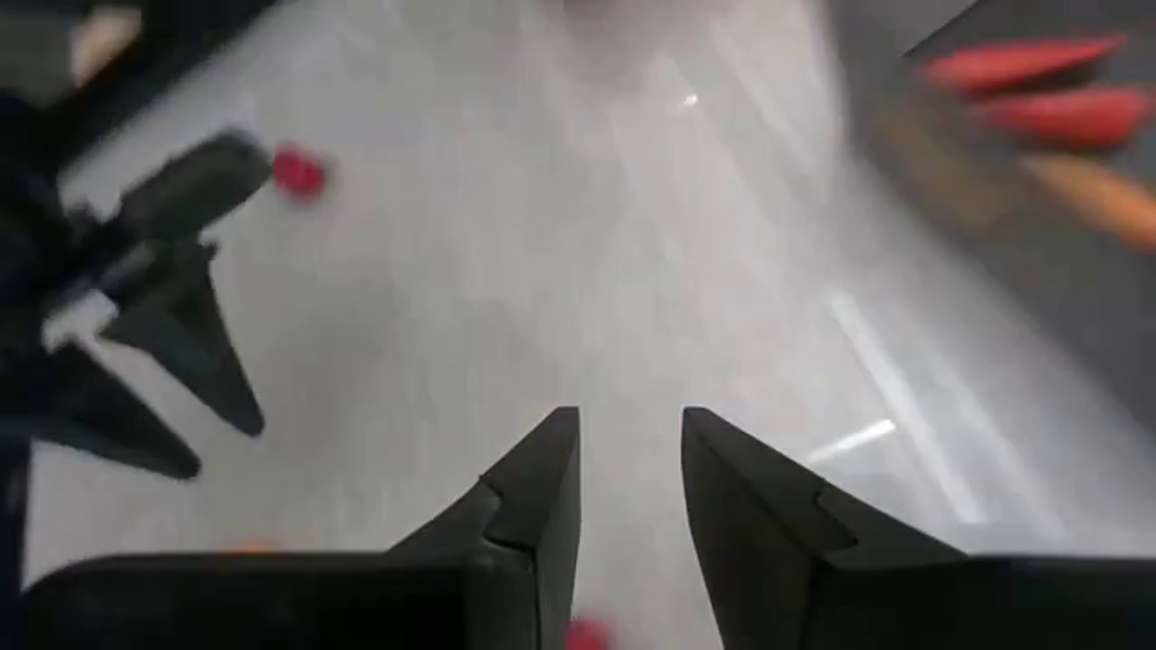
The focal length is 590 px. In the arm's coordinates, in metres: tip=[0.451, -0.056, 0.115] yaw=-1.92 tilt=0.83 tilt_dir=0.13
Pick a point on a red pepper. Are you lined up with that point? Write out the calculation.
Red pepper: pixel (1093, 118)
Where the gripper would land, going straight down: (755, 485)
Gap right in the picture ~ 0.116 m
Gap up in the picture ~ 0.105 m
Picture right, in the arm's axes = (cos(yaw), sin(yaw)) = (cos(-1.92), sin(-1.92)) = (-0.342, -0.940)
Picture up, in the arm's axes = (-sin(yaw), cos(yaw)) = (0.940, -0.342)
Move = gap right * picture right + gap up * picture up = 0.116 * (-0.342, -0.940) + 0.105 * (0.940, -0.342) = (0.059, -0.145) m
Goal = tip + move = (0.451, -0.056) + (0.059, -0.145) = (0.510, -0.201) m
Distance to move = sqrt(0.059**2 + (-0.145)**2) = 0.157 m
Lined up (within 0.02 m)? 0.157 >= 0.02, so no
